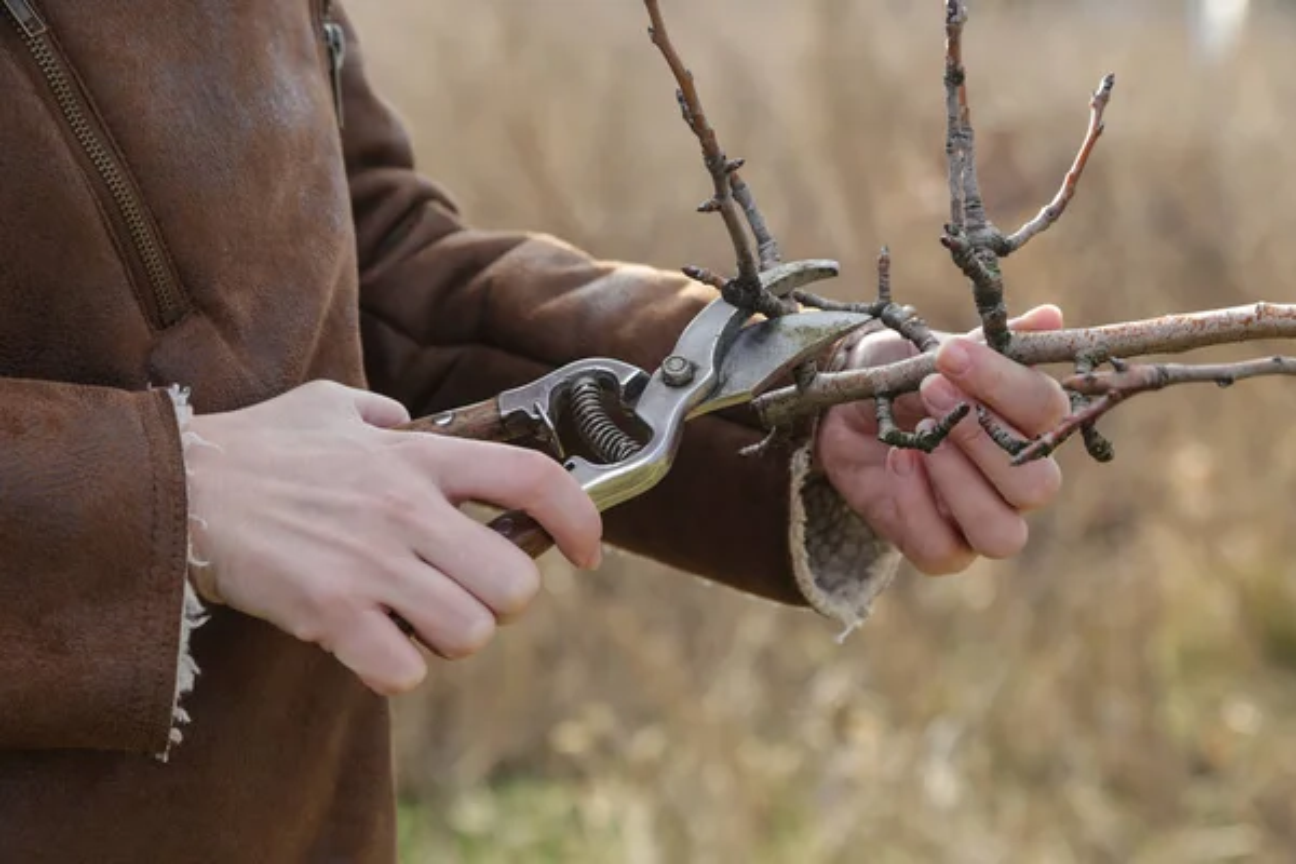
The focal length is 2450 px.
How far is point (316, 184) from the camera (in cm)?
76.6
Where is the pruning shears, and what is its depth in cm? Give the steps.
Position in the image: (642, 402)
Edge pixels: (405, 428), (867, 316)
Span in the image = sqrt((867 - 405)**2 + (428 - 316)**2) = 475 px
Real span ~ 14.2 cm
Depth = focal length * real span / span in the image = 2450 * 14.2 / 475 = 73.2 cm
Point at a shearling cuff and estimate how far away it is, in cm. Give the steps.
Position in the image: (189, 597)
Edge pixels: (163, 761), (184, 389)
Span in the image = sqrt((184 - 163)**2 + (761 - 389)**2) = 373 px
Real span ~ 10.0 cm
Depth = focal length * real span / span in the image = 2450 * 10.0 / 373 = 65.7 cm
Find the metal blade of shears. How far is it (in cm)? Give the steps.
Position in the image: (774, 353)
Edge pixels: (690, 413), (871, 316)
Span in the image = sqrt((871 - 690)**2 + (413 - 316)**2) = 205 px
Real span ~ 6.2 cm
Depth = focal length * real span / span in the image = 2450 * 6.2 / 205 = 74.1 cm
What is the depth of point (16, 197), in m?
0.695
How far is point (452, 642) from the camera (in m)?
0.636
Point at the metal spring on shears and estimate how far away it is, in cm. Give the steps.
Position in the image: (599, 424)
Edge pixels: (575, 383), (621, 461)
Span in the image = sqrt((621 - 575)**2 + (461 - 383)**2) = 91 px
Real span ~ 2.6 cm
Depth = focal length * real span / span in the image = 2450 * 2.6 / 91 = 70.0 cm
